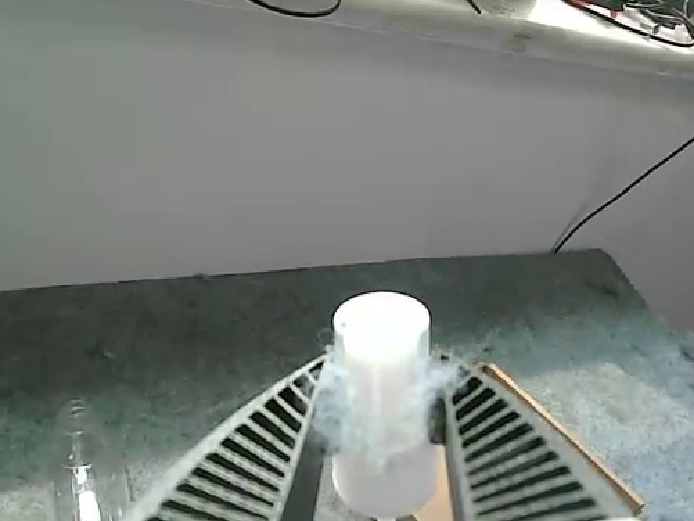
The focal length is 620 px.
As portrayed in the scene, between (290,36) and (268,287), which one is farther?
(268,287)

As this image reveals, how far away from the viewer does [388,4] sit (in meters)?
0.419

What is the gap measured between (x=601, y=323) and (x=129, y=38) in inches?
21.10

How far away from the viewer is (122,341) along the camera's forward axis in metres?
0.481

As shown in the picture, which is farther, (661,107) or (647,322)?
(647,322)

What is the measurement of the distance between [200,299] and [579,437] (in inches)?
13.66

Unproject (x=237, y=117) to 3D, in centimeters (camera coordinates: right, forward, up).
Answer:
(-7.9, 46.2, 10.4)

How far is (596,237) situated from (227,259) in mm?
470

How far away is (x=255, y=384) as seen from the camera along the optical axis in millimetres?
482

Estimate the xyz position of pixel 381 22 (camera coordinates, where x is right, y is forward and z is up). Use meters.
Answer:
(0.024, 0.431, 0.162)

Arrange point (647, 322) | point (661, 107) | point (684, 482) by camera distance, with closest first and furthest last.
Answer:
point (684, 482) → point (661, 107) → point (647, 322)

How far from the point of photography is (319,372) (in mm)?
129

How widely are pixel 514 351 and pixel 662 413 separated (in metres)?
0.154

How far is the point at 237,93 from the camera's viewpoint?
1.474ft

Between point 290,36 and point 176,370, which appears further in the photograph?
point 176,370

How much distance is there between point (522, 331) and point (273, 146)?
0.313 metres

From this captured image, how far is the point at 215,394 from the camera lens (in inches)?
18.34

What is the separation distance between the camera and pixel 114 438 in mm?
418

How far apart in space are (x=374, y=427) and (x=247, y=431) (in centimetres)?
2.6

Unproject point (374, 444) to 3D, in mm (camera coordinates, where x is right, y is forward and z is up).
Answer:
(6, 124, -37)

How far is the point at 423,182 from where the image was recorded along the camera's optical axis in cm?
58.1

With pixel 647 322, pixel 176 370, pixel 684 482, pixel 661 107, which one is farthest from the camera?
pixel 647 322

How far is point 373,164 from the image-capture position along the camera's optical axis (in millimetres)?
544
